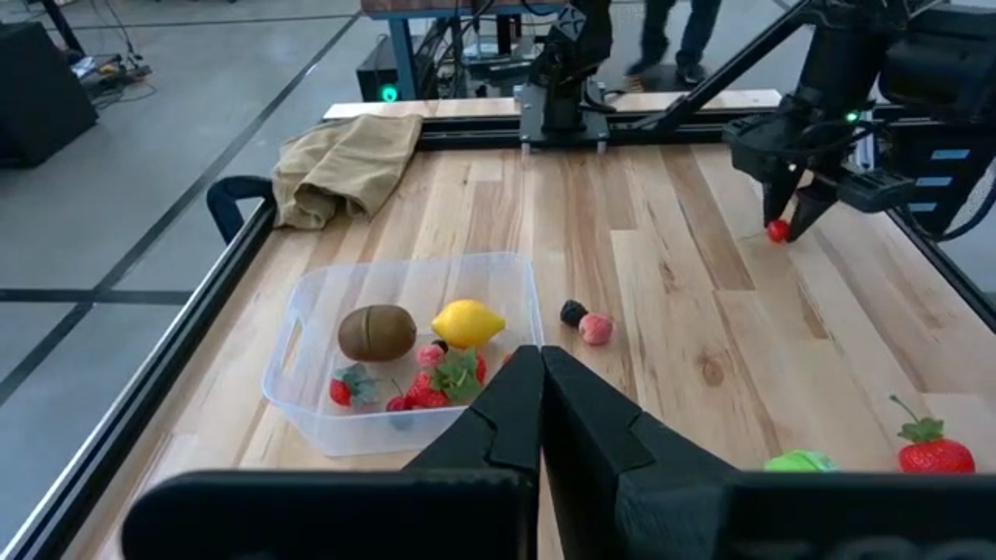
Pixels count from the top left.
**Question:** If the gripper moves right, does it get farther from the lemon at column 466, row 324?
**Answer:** yes

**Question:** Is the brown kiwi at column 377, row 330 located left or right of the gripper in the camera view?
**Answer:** left

